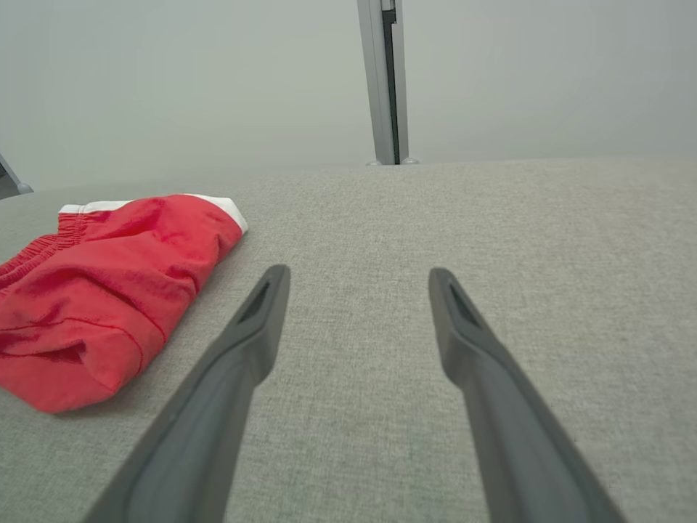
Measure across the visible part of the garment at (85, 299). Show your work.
True size: about 14.8 cm
Opposite edges: (9, 392), (172, 195)
Size in pixels = sqrt((172 - 9)^2 + (392 - 195)^2) = 256 px
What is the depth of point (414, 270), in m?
0.23
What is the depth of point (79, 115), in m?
0.74
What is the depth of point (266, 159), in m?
0.72
